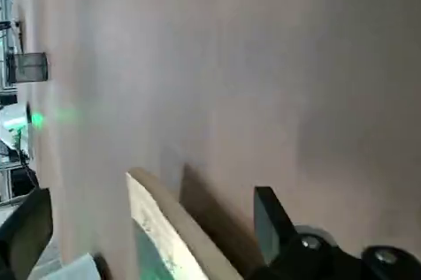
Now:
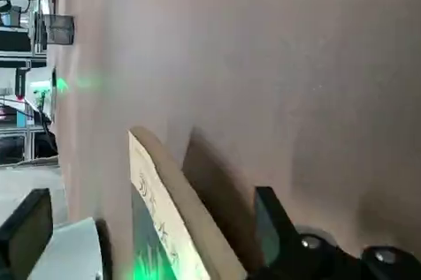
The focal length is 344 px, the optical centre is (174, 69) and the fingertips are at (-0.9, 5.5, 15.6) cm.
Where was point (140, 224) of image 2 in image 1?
[148, 257]
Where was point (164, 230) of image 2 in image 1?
[172, 261]
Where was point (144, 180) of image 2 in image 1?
[147, 216]
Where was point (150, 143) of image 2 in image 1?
[149, 182]
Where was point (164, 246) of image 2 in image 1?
[172, 275]
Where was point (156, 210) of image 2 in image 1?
[162, 243]
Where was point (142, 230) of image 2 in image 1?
[151, 263]
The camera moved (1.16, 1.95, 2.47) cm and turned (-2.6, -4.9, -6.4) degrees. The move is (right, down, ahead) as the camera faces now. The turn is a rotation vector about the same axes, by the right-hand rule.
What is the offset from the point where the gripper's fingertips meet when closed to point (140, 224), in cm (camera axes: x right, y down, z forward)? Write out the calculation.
Match in image 1: (148, 257)
Lens distortion: small, but the shift is too small to rely on once the turn is undone
Depth by eye ≈ 25.7 cm
Right of the camera = (x − centre x) × depth ÷ focal length = (140 − 174) × 25.7 ÷ 344 = -2.5 cm
Down from the camera = (y − centre y) × depth ÷ focal length = (224 − 69) × 25.7 ÷ 344 = 11.6 cm
Offset = (right, down, depth) − fingertips = (-2.5, 11.6, 25.7) − (-0.9, 5.5, 15.6) = (-1.6, 6.1, 10.1) cm
Between the fingers? no
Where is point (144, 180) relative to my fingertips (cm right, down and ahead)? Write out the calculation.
Match in image 1: (147, 216)
Lens distortion: small
Without the rotation = (147, 216) rotated by (2.6, 4.9, 6.4) degrees = (162, 195)
Parallax in x = 162 − 144 = 18 px
Pixels from centre = 162 − 174 = -12 px
Depth = (focal length × move right − pixels from centre × move ahead) ÷ parallax = (344 × 1.16 − (-12) × 2.47) ÷ 18 = (399.04 − (-29.64)) ÷ 18 = 428.68 ÷ 18 = 23.8 cm
Right of the camera = (x − centre x) × depth ÷ focal length = (144 − 174) × 23.8 ÷ 344 = -2.1 cm
Down from the camera = (y − centre y) × depth ÷ focal length = (180 − 69) × 23.8 ÷ 344 = 7.7 cm
Offset = (right, down, depth) − fingertips = (-2.1, 7.7, 23.8) − (-0.9, 5.5, 15.6) = (-1.2, 2.2, 8.2) cm
Between the fingers? no
